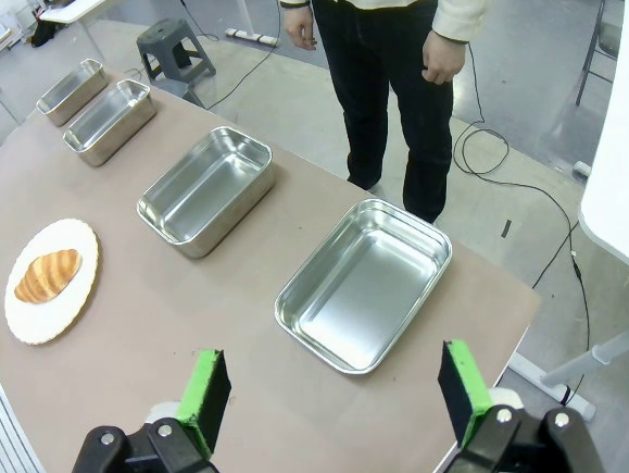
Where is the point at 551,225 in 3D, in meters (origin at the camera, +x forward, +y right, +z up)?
(1.405, 0.968, 0.050)

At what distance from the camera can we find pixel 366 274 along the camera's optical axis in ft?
1.523

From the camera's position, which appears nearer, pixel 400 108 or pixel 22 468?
pixel 22 468

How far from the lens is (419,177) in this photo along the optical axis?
4.095 ft

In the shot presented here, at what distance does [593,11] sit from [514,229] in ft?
8.349

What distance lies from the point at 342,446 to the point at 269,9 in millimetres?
3028

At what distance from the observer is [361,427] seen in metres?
0.373

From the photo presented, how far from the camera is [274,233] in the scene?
1.688 ft

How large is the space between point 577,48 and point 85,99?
277.7cm

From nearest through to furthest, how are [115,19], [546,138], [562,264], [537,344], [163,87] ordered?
[537,344], [562,264], [163,87], [546,138], [115,19]

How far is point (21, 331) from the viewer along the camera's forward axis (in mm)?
486

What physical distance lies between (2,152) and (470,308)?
3.662 feet

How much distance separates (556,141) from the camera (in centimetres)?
161.8

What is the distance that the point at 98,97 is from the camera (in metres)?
0.799

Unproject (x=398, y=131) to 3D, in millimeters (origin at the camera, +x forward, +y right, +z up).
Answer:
(1788, 395, 500)

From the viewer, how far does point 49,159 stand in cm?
71.2

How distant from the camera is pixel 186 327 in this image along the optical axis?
463mm

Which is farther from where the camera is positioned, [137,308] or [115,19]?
[115,19]

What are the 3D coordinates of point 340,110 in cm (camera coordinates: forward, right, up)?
(194.0, 13.3, 64.6)

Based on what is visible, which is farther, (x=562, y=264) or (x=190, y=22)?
(x=190, y=22)

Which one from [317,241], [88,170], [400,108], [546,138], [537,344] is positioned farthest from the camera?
[546,138]

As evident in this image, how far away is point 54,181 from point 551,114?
2.111 m

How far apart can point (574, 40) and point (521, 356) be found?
2.254 metres
